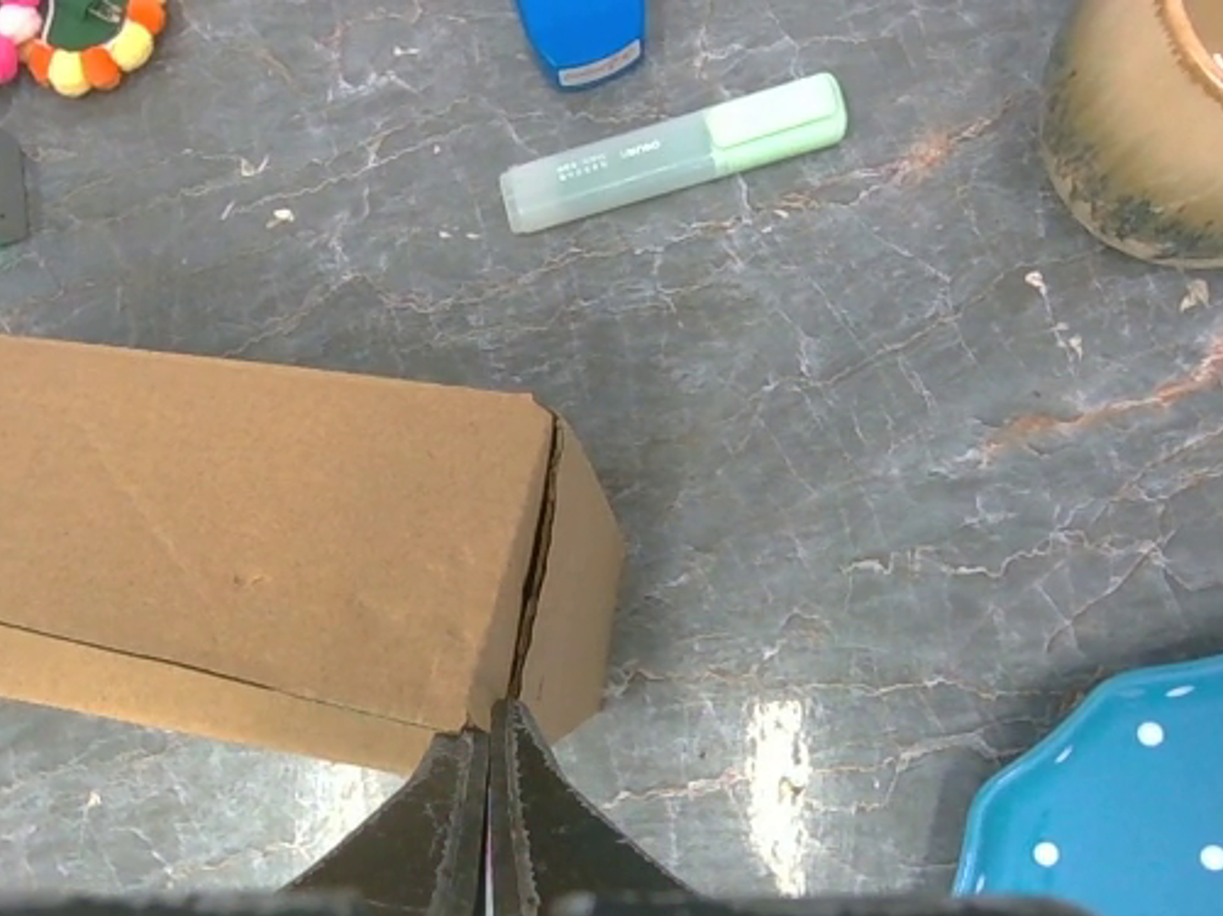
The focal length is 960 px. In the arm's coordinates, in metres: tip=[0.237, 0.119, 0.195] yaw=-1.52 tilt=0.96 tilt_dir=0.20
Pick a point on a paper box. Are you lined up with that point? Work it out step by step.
Paper box: pixel (321, 563)
Spot straight below the gripper: (599, 693)
Offset right in the image ≈ -0.026 m
Offset up in the image ≈ 0.025 m
Image right, in the arm's axes = (cos(yaw), sin(yaw)) = (cos(-1.52), sin(-1.52)) = (0.051, -0.999)
Image up, in the arm's axes = (-sin(yaw), cos(yaw)) = (0.999, 0.051)
Move = offset right · image right + offset up · image up = -0.026 · (0.051, -0.999) + 0.025 · (0.999, 0.051) = (0.024, 0.027) m
Goal = tip + move = (0.237, 0.119) + (0.024, 0.027) = (0.261, 0.146) m
Distance to move = √(0.024² + 0.027²) = 0.036 m
Lined up (within 0.02 m)? 0.036 ≥ 0.02, so no
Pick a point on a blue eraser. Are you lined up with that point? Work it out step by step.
Blue eraser: pixel (587, 42)
Spot straight below the gripper: (599, 693)
Offset right in the image ≈ -0.001 m
Offset up in the image ≈ 0.221 m
Image right, in the arm's axes = (cos(yaw), sin(yaw)) = (cos(-1.52), sin(-1.52)) = (0.051, -0.999)
Image up, in the arm's axes = (-sin(yaw), cos(yaw)) = (0.999, 0.051)
Move = offset right · image right + offset up · image up = -0.001 · (0.051, -0.999) + 0.221 · (0.999, 0.051) = (0.221, 0.012) m
Goal = tip + move = (0.237, 0.119) + (0.221, 0.012) = (0.458, 0.131) m
Distance to move = √(0.221² + 0.012²) = 0.221 m
Lined up (within 0.02 m)? 0.221 ≥ 0.02, so no
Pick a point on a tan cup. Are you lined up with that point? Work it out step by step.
Tan cup: pixel (1168, 91)
Spot straight below the gripper: (599, 693)
Offset right in the image ≈ 0.149 m
Offset up in the image ≈ 0.150 m
Image right, in the arm's axes = (cos(yaw), sin(yaw)) = (cos(-1.52), sin(-1.52)) = (0.051, -0.999)
Image up, in the arm's axes = (-sin(yaw), cos(yaw)) = (0.999, 0.051)
Move = offset right · image right + offset up · image up = 0.149 · (0.051, -0.999) + 0.150 · (0.999, 0.051) = (0.157, -0.141) m
Goal = tip + move = (0.237, 0.119) + (0.157, -0.141) = (0.394, -0.022) m
Distance to move = √(0.157² + (-0.141)²) = 0.211 m
Lined up (within 0.02 m)? 0.211 ≥ 0.02, so no
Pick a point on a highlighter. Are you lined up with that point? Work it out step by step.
Highlighter: pixel (777, 123)
Spot straight below the gripper: (599, 693)
Offset right in the image ≈ 0.062 m
Offset up in the image ≈ 0.188 m
Image right, in the arm's axes = (cos(yaw), sin(yaw)) = (cos(-1.52), sin(-1.52)) = (0.051, -0.999)
Image up, in the arm's axes = (-sin(yaw), cos(yaw)) = (0.999, 0.051)
Move = offset right · image right + offset up · image up = 0.062 · (0.051, -0.999) + 0.188 · (0.999, 0.051) = (0.191, -0.052) m
Goal = tip + move = (0.237, 0.119) + (0.191, -0.052) = (0.428, 0.067) m
Distance to move = √(0.191² + (-0.052)²) = 0.198 m
Lined up (within 0.02 m)? 0.198 ≥ 0.02, so no
